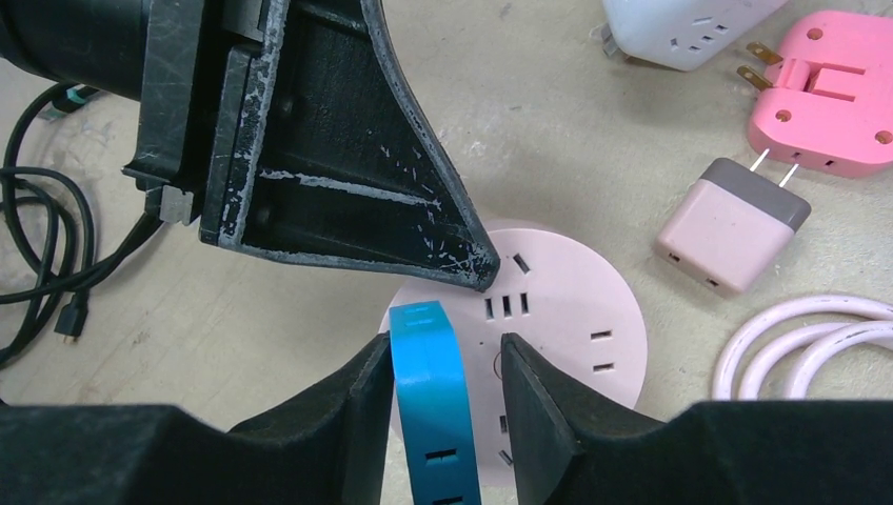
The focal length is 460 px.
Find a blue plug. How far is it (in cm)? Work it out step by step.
Pixel: (428, 388)
Endpoints: (399, 412), (468, 400)
Apparent size = sqrt((468 - 399)^2 + (412 - 400)^2) = 70 px
Real size ≈ 1.6 cm
Distance from the camera = focal length * real size / apparent size = 460 * 1.6 / 70 = 10.5 cm
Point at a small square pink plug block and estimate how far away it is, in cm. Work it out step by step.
Pixel: (732, 223)
Endpoints: (686, 196), (774, 256)
Apparent size = sqrt((774 - 686)^2 + (256 - 196)^2) = 107 px
Real size ≈ 4.0 cm
Distance from the camera = focal length * real size / apparent size = 460 * 4.0 / 107 = 17.2 cm
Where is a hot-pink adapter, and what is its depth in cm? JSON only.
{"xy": [828, 89], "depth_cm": 18.9}
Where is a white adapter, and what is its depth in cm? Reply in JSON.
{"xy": [683, 27], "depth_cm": 18.5}
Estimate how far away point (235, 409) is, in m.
0.260
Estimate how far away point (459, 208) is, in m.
0.134
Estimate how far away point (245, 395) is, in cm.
26.0
